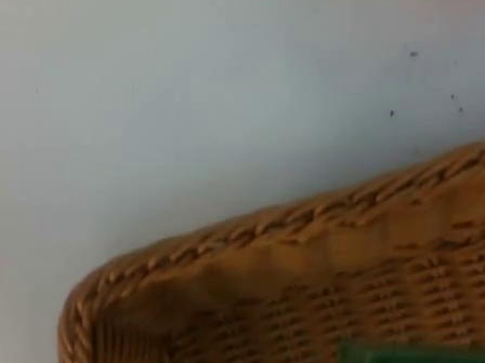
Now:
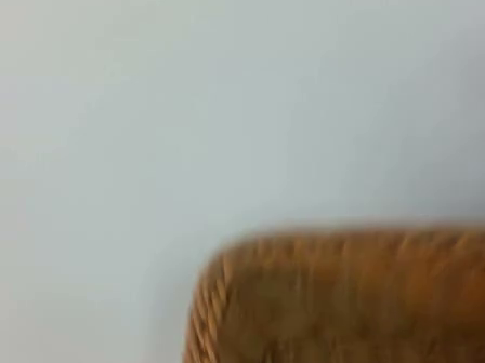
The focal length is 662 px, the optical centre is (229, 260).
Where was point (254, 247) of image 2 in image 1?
[105, 278]
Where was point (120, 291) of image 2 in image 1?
out of view
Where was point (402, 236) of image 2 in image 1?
[255, 223]
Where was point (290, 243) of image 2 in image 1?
[141, 262]
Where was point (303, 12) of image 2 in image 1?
out of view
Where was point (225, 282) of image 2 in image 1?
[84, 326]
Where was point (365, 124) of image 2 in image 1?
[203, 58]
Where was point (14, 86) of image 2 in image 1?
out of view
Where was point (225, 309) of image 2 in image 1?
[96, 349]
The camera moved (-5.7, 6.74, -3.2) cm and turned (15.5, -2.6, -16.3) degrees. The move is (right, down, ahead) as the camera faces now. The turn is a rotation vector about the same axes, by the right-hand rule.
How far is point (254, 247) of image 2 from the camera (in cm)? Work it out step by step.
Same point in image 1: (105, 278)
Lens distortion: small
Without the rotation = (105, 278) rotated by (-15.5, 2.6, 16.3) degrees = (106, 426)
Shift in y = 426 - 247 = 179 px
Pixels from centre = 426 - 260 = 166 px
Depth = (focal length * move down - pixels from centre * move ahead) / shift = (662 * 6.74 - 166 * (-3.2)) / 179 = (4461.88 - (-531.2)) / 179 = 4993.08 / 179 = 27.9 cm
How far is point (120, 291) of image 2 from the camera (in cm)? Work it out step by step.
Same point in image 1: out of view, so can't triangulate
Estimated depth ≈ 34.2 cm
